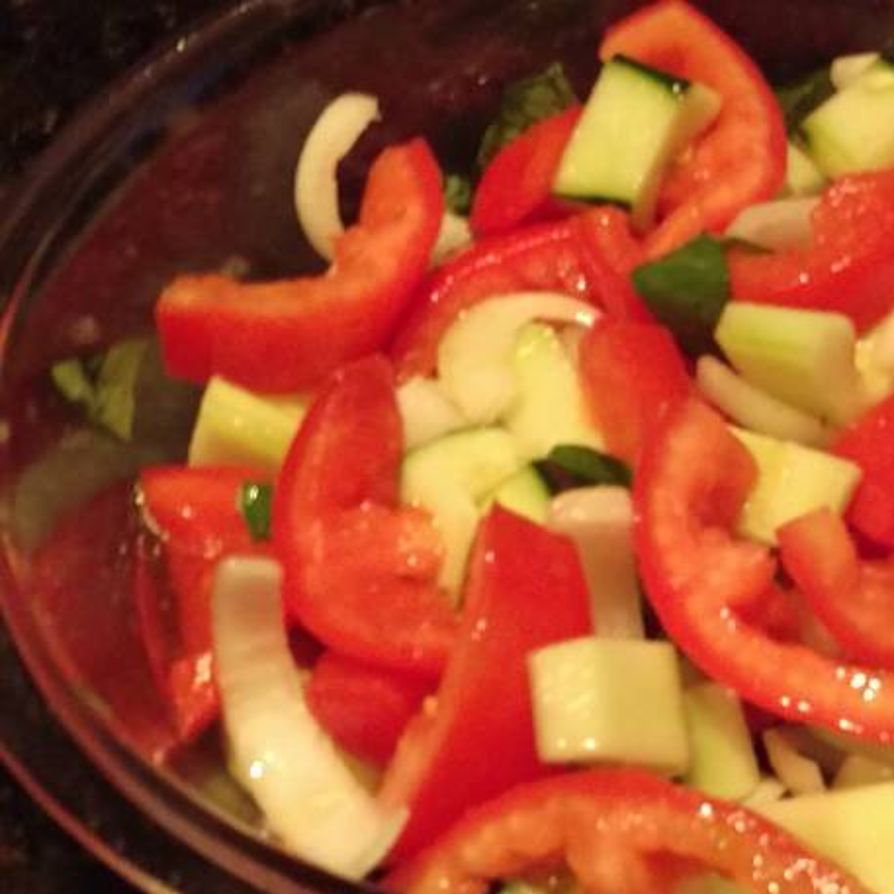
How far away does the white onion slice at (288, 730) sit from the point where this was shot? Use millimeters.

430 millimeters

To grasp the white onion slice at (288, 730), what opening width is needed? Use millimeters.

14 millimeters

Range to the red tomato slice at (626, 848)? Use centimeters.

40.1 centimeters

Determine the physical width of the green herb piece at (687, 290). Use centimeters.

1.6 centimeters

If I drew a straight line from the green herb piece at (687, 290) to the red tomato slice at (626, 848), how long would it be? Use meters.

0.111 meters

